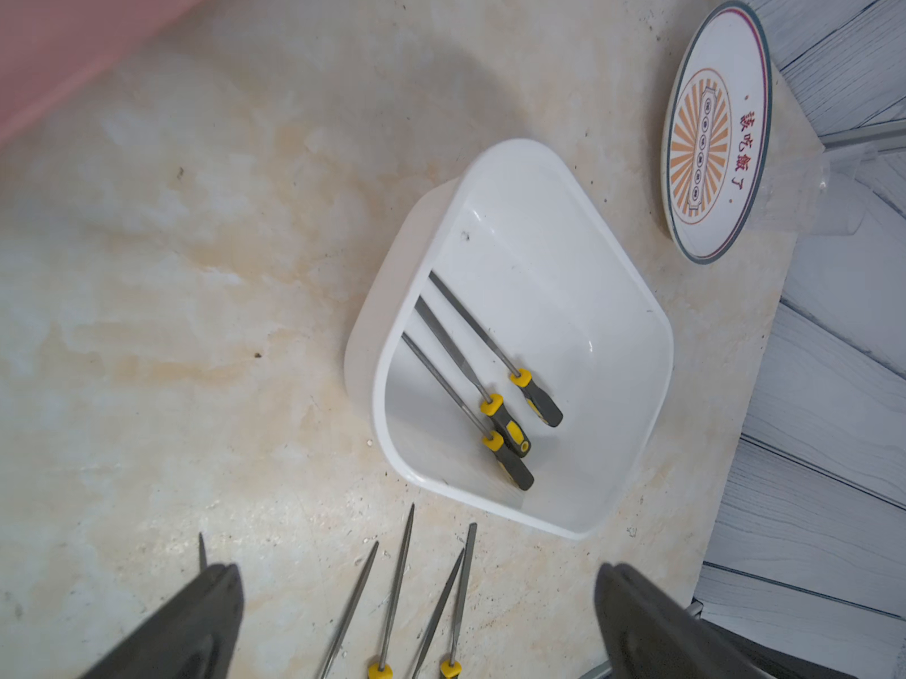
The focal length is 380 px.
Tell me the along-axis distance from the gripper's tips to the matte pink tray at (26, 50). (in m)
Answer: ~0.094 m.
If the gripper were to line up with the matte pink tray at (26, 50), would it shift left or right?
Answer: Left.
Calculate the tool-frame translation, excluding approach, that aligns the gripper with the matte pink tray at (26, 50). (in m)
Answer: 0.126 m to the left; 0.115 m up.
